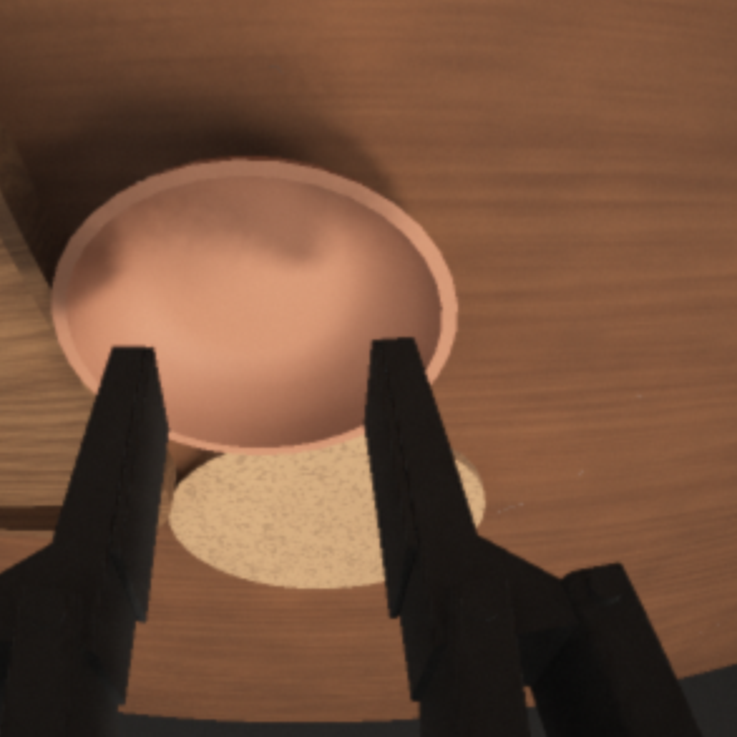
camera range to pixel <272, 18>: 11 cm
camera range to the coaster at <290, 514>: 22 cm
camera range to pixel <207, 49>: 11 cm
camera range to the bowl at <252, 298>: 15 cm
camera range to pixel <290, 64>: 11 cm
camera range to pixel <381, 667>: 36 cm
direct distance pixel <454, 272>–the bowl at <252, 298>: 4 cm
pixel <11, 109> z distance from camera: 11 cm
